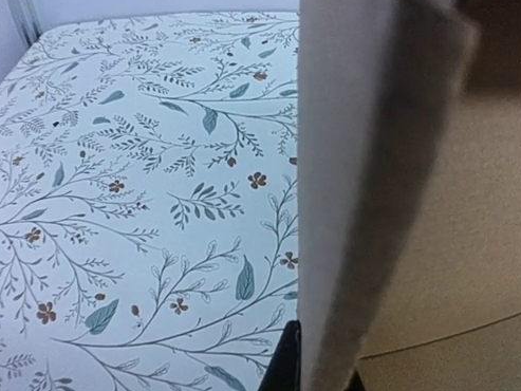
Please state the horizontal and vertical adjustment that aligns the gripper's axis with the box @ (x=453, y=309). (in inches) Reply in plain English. The sideways and vertical offset from the gripper's axis to the box @ (x=453, y=309) is 2.9 inches right and 2.2 inches down.
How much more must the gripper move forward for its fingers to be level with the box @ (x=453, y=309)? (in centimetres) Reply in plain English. The forward distance from the fingertips along the approach axis to the box @ (x=453, y=309) is 5.3 centimetres.
